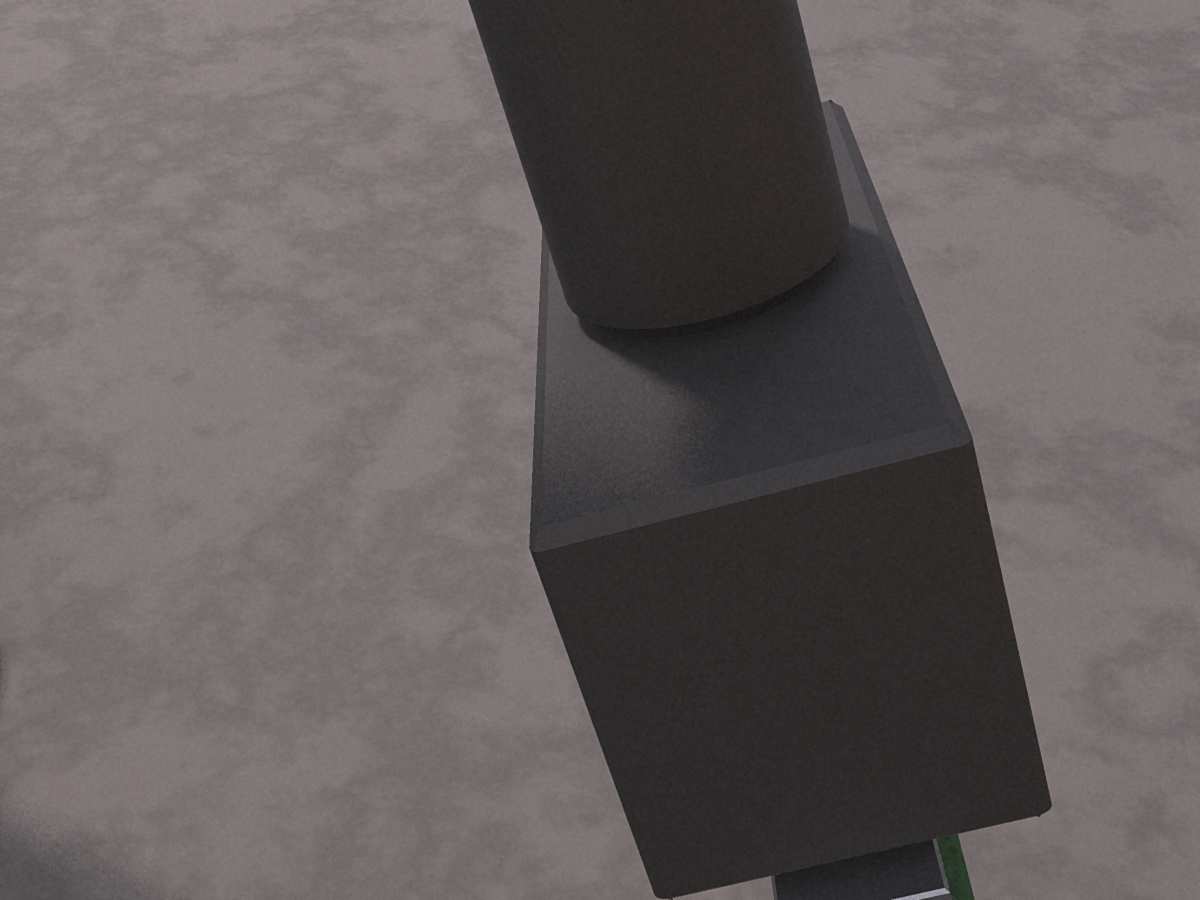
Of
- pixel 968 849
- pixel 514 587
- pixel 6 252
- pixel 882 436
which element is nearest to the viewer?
pixel 882 436

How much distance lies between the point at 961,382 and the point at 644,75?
41.4 centimetres

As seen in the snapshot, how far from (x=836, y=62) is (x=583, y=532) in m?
0.618

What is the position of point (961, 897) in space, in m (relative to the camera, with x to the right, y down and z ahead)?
(0.055, 0.068, 0.282)

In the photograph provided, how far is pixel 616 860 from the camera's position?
0.468 meters

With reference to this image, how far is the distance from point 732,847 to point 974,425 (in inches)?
15.33

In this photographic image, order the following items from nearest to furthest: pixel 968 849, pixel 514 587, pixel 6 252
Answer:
1. pixel 968 849
2. pixel 514 587
3. pixel 6 252

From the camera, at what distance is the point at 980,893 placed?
461mm

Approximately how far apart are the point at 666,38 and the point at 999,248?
48.3cm

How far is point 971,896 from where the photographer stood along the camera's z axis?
0.282 meters

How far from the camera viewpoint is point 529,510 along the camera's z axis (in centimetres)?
57.0

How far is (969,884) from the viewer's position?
0.282m

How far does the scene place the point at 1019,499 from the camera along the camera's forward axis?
0.577m

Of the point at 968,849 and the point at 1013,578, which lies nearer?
the point at 968,849

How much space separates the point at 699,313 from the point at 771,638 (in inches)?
1.81

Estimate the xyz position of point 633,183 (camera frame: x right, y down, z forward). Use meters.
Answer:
(0.004, -0.033, 0.233)

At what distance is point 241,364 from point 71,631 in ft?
0.427

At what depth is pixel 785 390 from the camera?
0.225 metres

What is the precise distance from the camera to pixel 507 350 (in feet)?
2.079

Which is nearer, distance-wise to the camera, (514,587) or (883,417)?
(883,417)

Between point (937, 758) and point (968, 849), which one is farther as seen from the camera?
point (968, 849)

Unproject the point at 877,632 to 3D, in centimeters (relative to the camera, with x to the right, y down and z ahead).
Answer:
(3.3, 2.2, 21.9)

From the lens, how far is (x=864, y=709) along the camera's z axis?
22.4 cm
